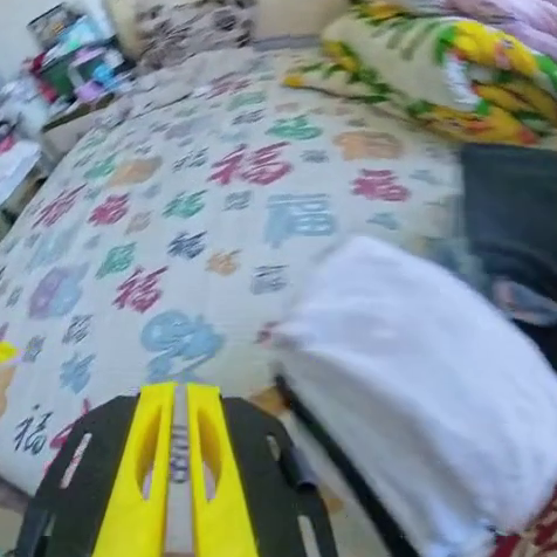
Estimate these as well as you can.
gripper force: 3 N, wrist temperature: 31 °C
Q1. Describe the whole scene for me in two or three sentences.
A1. A black and yellow gripper reaches over a bed whose pale sheet is printed with colourful Chinese characters. A blurry white cloth item lies close to the gripper on the right, with dark fabric behind it and a yellow-flowered blanket further back. Assorted clutter sits beside the bed at the upper left.

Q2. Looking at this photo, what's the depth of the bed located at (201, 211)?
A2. Somewhere near 767 mm.

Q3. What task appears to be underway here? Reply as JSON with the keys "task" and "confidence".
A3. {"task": "handling or tidying cloth items on a bed", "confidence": "medium"}

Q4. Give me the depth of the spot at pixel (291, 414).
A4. About 402 mm.

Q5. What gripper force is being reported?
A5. 3 N

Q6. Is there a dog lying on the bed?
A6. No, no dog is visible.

